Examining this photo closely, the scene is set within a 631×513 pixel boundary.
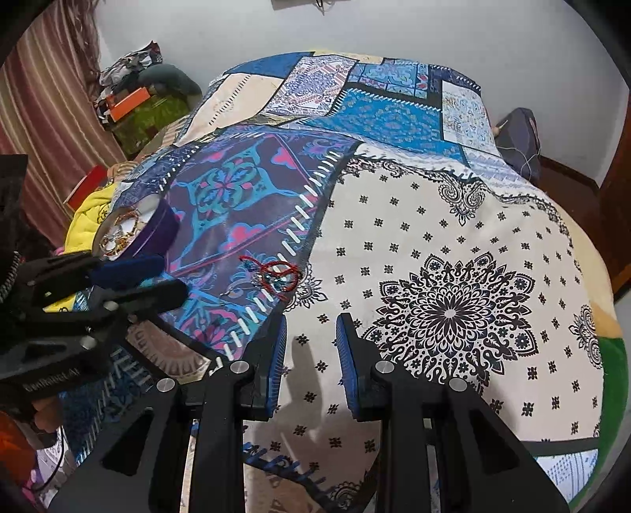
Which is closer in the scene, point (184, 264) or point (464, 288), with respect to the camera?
point (464, 288)

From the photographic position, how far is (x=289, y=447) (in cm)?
10.7

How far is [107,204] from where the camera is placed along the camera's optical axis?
0.429m

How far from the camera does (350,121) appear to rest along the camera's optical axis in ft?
1.240

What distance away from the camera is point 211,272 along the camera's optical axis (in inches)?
7.30

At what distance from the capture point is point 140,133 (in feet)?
3.813

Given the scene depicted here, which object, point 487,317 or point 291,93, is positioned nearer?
point 487,317

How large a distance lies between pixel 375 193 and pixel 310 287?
89mm

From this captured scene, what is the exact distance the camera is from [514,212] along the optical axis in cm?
13.3

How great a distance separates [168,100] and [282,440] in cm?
187.9

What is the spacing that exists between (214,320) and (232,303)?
0.061ft

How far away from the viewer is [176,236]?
21.0 cm

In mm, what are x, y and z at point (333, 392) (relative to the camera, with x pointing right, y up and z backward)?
(15, -74, -122)

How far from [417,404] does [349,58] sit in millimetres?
761

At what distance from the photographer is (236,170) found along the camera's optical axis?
8.90 inches

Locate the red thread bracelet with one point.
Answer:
[275,272]

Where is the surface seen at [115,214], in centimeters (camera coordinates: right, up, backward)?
(-21.8, 5.3, -21.0)

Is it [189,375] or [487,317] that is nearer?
[487,317]
